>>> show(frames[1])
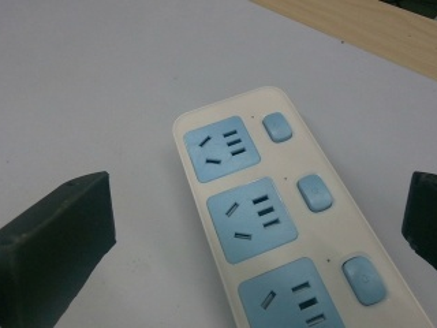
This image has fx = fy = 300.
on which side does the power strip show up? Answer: Right.
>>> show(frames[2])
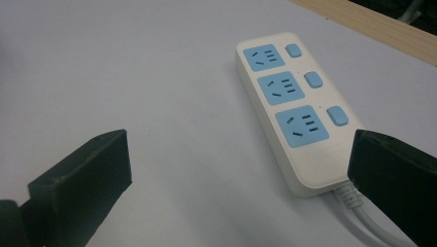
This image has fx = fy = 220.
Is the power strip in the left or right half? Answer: Right.
